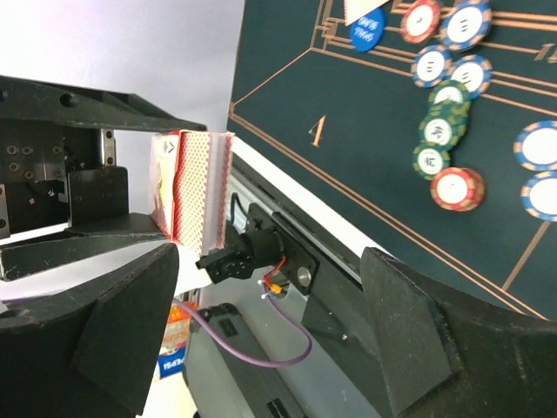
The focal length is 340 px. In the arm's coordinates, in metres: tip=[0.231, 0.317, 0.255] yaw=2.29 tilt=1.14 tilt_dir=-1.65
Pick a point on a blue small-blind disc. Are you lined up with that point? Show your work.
Blue small-blind disc: pixel (366, 30)
Where the gripper would land if it went straight down: (517, 205)
Offset right in the picture ≈ -0.170 m
Offset up in the picture ≈ 0.182 m
Picture right, in the arm's axes = (cos(yaw), sin(yaw)) = (cos(2.29), sin(2.29)) = (-0.659, 0.752)
Picture up, in the arm's axes = (-sin(yaw), cos(yaw)) = (-0.752, -0.659)
Move = offset right * picture right + offset up * picture up = -0.170 * (-0.659, 0.752) + 0.182 * (-0.752, -0.659) = (-0.025, -0.248) m
Goal = tip + move = (0.231, 0.317) + (-0.025, -0.248) = (0.206, 0.069) m
Distance to move = sqrt((-0.025)^2 + (-0.248)^2) = 0.249 m
Lined up (within 0.02 m)? 0.249 >= 0.02, so no
